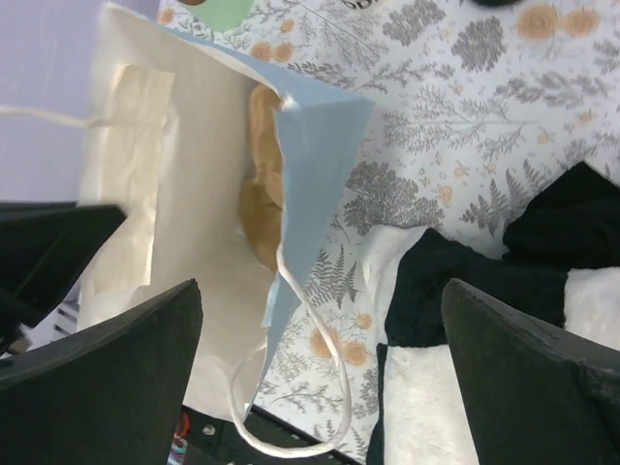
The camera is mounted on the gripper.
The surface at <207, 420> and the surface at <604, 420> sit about 58.1 cm from each other.
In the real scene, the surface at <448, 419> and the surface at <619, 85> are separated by 35.9 cm, point to point.
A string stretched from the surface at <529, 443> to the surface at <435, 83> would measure 46.4 cm.
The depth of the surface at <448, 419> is 29.2 cm.
